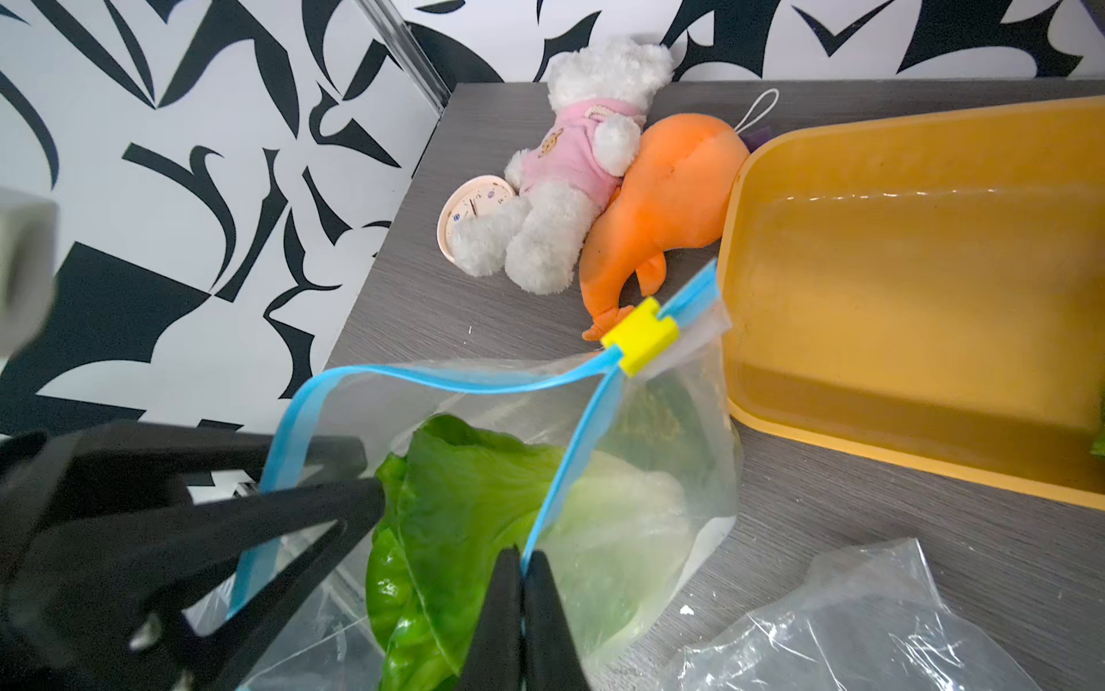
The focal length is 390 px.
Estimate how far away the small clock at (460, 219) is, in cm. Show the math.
Actual span ≈ 11.8 cm
Edges: (438, 244), (499, 177)
Span in pixels = √((499 − 438)² + (244 − 177)²) = 91 px
Distance = focal length × actual span ÷ span in pixels = 390 × 11.8 ÷ 91 = 50.6 cm
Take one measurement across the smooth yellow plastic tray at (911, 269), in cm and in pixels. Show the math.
Actual span ≈ 24.2 cm
Edges: (912, 117), (912, 466)
Span in pixels = 466 − 117 = 349 px
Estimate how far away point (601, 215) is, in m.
0.40
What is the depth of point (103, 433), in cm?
12.2
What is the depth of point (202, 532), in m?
0.10
